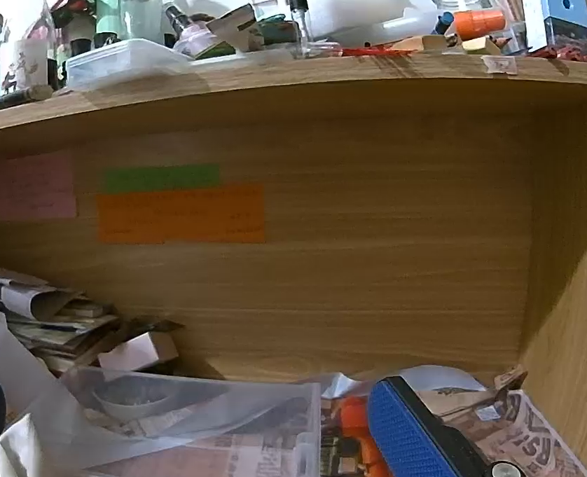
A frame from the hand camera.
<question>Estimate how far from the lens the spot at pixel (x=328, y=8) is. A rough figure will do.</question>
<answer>27 cm</answer>
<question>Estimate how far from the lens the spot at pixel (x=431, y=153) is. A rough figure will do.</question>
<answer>45 cm</answer>
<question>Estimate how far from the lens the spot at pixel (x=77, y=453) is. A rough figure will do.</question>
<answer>36 cm</answer>
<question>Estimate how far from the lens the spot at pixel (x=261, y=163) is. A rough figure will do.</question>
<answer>47 cm</answer>
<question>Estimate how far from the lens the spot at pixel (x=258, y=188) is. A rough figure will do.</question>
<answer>48 cm</answer>
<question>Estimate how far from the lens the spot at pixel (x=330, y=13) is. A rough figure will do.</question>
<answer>27 cm</answer>
